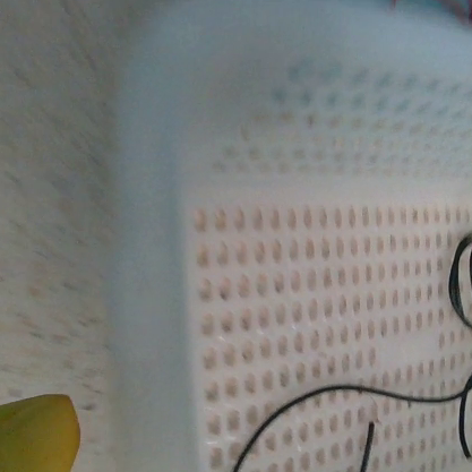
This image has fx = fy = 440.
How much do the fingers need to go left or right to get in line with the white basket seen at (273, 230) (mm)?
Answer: Left 10mm.
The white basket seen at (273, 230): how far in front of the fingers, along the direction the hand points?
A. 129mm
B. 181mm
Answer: A
